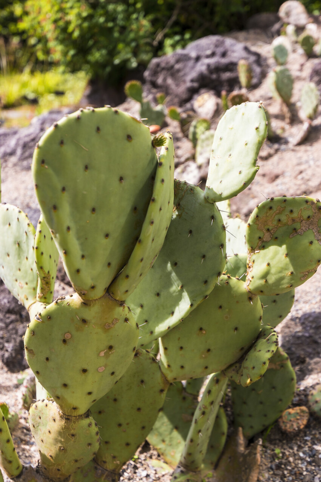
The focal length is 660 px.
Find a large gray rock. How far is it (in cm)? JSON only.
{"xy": [199, 68], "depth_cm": 273.5}
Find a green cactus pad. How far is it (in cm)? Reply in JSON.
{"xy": [94, 191], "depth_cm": 108.3}
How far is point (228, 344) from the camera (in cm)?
126.9
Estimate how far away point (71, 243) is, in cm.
108.0
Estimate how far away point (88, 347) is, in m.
1.149
